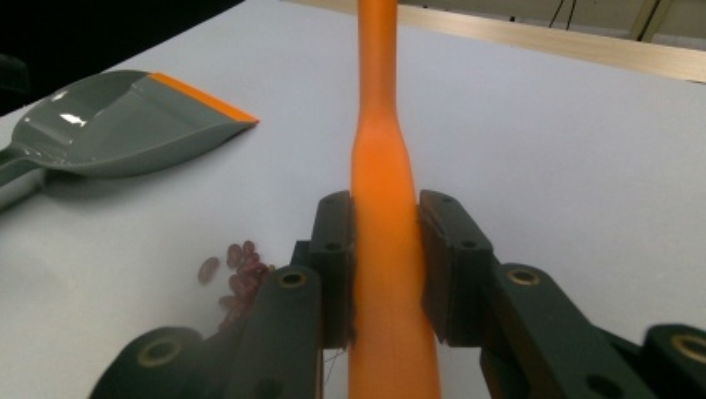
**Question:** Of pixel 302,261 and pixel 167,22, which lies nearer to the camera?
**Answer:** Pixel 302,261

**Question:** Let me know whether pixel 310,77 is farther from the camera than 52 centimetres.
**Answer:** No

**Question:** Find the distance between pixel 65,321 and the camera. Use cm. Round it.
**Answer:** 20 centimetres

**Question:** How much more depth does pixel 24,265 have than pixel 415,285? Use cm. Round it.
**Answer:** 15 centimetres

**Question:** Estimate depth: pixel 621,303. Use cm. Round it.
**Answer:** 17 centimetres

